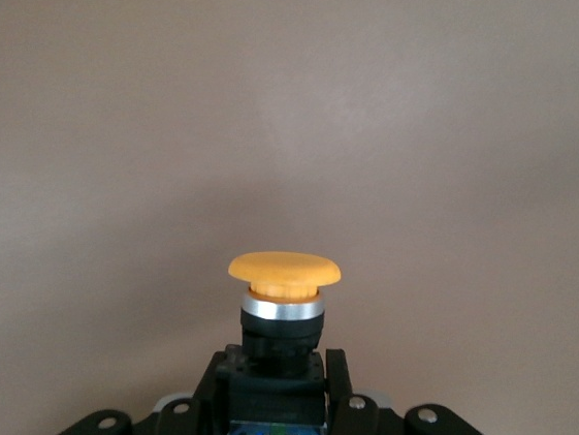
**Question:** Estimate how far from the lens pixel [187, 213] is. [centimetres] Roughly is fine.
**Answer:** Around 44 cm.

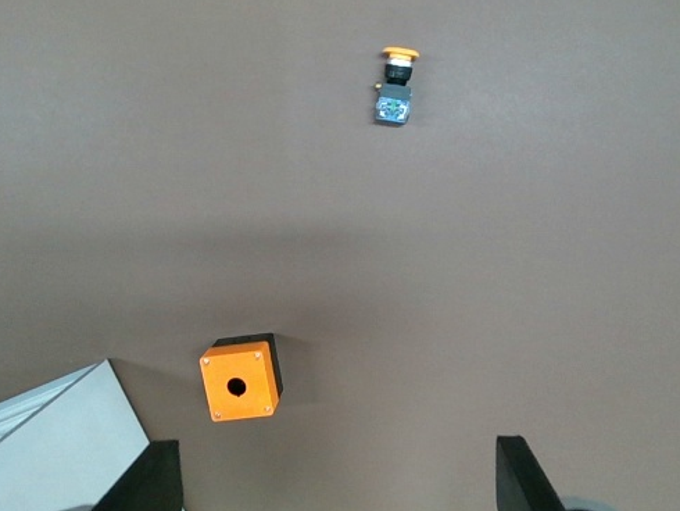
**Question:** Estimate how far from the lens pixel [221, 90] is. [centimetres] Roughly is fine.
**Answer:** Around 61 cm.

